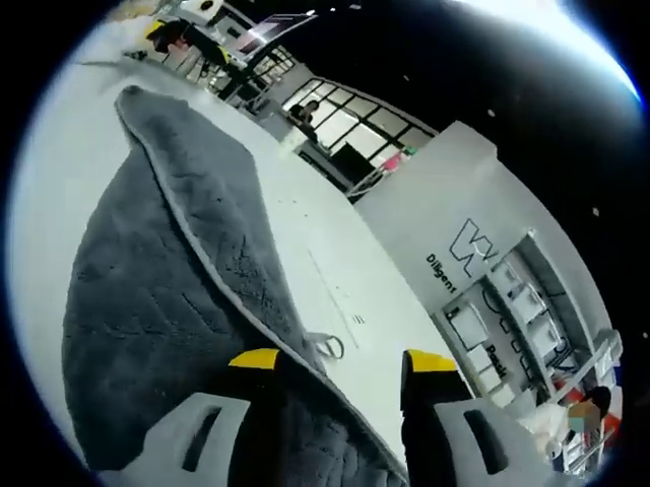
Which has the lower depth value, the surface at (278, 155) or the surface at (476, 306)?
surface at (278, 155)
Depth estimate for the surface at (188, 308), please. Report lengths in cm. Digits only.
9
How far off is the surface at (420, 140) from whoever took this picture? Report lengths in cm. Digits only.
333
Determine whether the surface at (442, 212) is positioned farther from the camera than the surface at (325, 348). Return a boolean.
True
